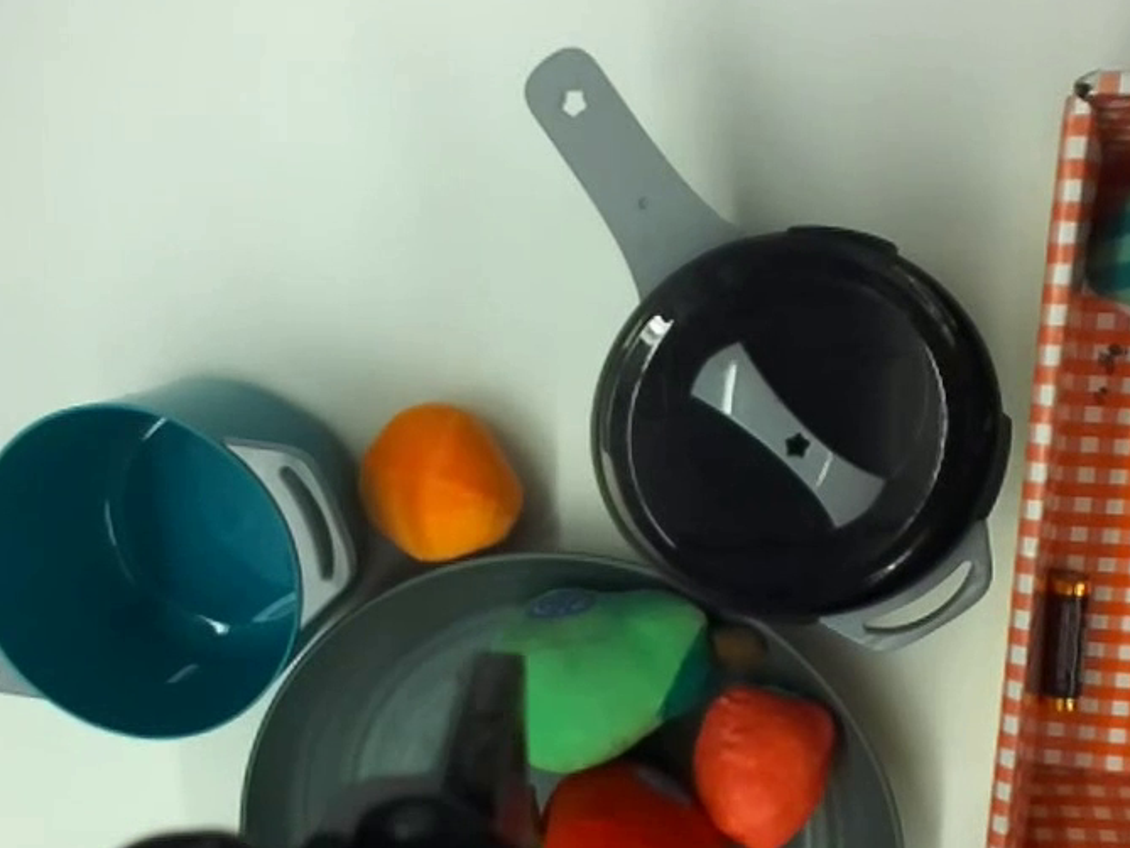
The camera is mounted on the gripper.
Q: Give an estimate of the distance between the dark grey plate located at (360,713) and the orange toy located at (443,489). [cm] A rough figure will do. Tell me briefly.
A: Roughly 11 centimetres in a straight line.
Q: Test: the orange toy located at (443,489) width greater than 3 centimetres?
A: Yes
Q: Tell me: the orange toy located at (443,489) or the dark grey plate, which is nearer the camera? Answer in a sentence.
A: I'd say the orange toy.
